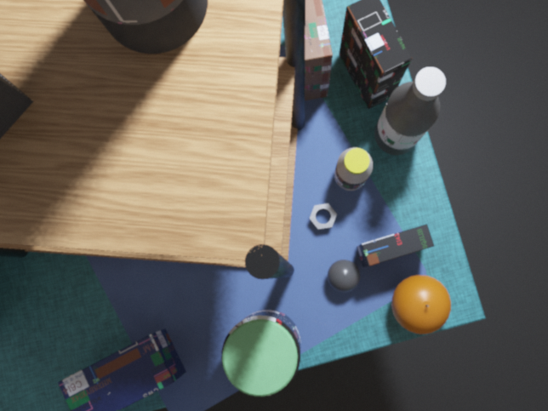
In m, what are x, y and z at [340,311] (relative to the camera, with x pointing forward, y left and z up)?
(0.821, -0.089, -0.142)

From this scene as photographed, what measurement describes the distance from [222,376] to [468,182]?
857 mm

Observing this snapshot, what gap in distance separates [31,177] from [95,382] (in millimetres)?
478

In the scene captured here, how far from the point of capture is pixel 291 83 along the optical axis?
592mm

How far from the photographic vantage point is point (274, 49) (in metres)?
0.336

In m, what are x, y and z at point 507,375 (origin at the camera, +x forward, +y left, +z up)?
(1.384, -0.527, -0.384)

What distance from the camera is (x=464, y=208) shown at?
1431 millimetres

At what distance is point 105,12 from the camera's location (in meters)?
0.290

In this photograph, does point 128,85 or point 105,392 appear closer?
point 128,85

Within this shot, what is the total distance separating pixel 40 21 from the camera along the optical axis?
0.345 meters

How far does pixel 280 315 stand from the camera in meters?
0.765

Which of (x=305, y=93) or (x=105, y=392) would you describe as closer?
(x=105, y=392)

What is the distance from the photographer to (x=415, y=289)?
75.8 cm

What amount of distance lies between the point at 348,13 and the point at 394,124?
0.460 feet

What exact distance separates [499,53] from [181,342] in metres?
1.074

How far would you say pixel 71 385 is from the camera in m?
0.748
